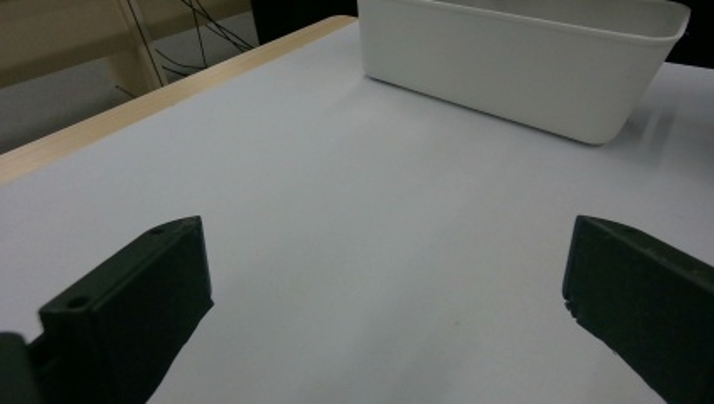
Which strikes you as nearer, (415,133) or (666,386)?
(666,386)

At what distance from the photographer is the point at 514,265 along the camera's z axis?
0.231 metres

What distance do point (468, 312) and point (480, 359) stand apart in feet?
0.089

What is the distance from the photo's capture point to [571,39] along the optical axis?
276 mm

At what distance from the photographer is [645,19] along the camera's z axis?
327 millimetres

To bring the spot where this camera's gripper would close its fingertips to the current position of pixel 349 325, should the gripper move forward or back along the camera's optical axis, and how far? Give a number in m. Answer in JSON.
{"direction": "forward", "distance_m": 0.090}

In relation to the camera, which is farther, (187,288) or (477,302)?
(477,302)

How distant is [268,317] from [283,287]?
21 millimetres

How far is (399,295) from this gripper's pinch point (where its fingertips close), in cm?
11.5

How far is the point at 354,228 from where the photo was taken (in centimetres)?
25.6

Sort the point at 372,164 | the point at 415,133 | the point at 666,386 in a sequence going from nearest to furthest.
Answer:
the point at 666,386 → the point at 372,164 → the point at 415,133

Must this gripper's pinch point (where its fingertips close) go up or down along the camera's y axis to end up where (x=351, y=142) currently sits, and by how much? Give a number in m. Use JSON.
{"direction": "up", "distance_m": 0.061}

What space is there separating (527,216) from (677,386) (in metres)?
0.212

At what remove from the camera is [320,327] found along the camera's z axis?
201 millimetres

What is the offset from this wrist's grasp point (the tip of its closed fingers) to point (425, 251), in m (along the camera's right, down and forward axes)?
(0.035, 0.026, 0.127)

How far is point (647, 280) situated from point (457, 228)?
0.620 feet

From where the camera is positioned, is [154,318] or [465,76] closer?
[154,318]

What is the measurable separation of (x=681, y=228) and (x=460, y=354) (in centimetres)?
19.4

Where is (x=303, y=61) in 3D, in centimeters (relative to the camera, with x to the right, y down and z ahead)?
(-6.7, -18.3, 47.5)

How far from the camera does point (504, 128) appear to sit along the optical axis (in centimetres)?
34.8

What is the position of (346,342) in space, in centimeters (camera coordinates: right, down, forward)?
(-0.5, 7.5, 19.4)

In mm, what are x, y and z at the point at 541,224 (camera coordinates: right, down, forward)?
(131, 17, 256)

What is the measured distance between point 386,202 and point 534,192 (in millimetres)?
116

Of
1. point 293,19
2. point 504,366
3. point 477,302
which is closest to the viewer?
point 504,366

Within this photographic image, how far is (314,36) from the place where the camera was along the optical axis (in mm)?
560

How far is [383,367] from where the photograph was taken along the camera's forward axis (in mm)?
185

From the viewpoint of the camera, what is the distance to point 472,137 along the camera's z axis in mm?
338
